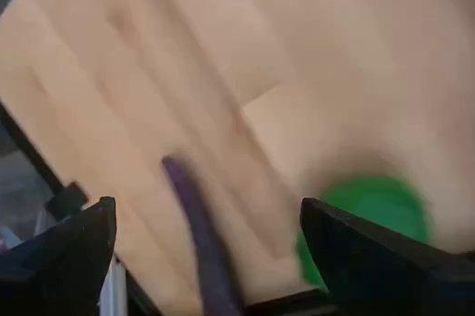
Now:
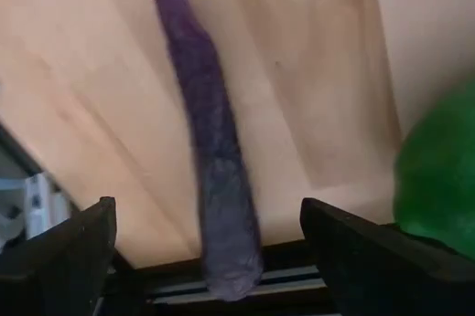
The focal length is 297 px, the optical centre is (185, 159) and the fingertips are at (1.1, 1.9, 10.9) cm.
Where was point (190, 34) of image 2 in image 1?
[183, 179]
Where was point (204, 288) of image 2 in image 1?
out of view
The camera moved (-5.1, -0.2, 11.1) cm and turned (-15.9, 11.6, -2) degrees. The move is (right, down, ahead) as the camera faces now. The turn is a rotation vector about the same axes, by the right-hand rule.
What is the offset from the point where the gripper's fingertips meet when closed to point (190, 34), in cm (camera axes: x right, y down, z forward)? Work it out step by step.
Match in image 1: (183, 179)
Lens distortion: small
With the camera's turn undone = (183, 179) rotated by (15.9, -11.6, 2) degrees = (122, 94)
Shift in x = 122 - 190 = -68 px
Pixels from centre = 122 - 185 = -63 px
Depth = (focal length * move right - pixels from centre * move ahead) / shift = (297 * (-5.1) - (-63) * 11.1) / (-68) = (-1514.7 - (-699.3)) / (-68) = -815.4 / (-68) = 12.0 cm
Right of the camera = (x - centre x) * depth / focal length = (190 - 185) * 12.0 / 297 = 0.2 cm
Down from the camera = (y - centre y) * depth / focal length = (34 - 159) * 12.0 / 297 = -5.1 cm
Offset = (right, down, depth) - fingertips = (0.2, -5.1, 12.0) - (1.1, 1.9, 10.9) = (-0.9, -7.0, 1.1) cm
Between the fingers? no
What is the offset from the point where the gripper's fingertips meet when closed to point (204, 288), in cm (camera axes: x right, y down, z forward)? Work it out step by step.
Match in image 1: out of view, so can't triangulate
Depth by eye: about 22.0 cm
Right of the camera = (x - centre x) * depth / focal length = (204 - 185) * 22.0 / 297 = 1.4 cm
Down from the camera = (y - centre y) * depth / focal length = (288 - 159) * 22.0 / 297 = 9.6 cm
Offset = (right, down, depth) - fingertips = (1.4, 9.6, 22.0) - (1.1, 1.9, 10.9) = (0.3, 7.7, 11.1) cm
Between the fingers? no
